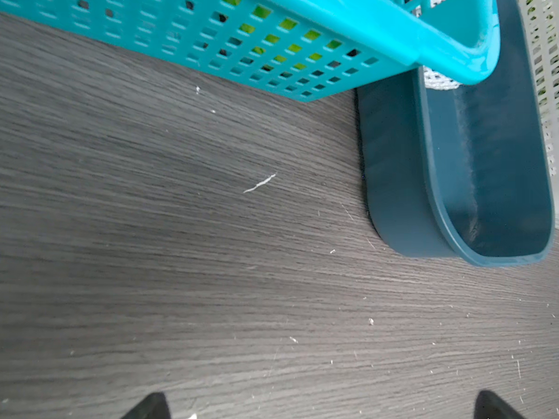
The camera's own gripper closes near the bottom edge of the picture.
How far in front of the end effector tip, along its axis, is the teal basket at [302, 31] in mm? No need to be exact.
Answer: 77 mm forward.
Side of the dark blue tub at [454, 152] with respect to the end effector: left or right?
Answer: I'm going with right.
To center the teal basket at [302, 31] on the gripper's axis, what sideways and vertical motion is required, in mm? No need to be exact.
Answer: Go 5 mm to the left and 99 mm up.
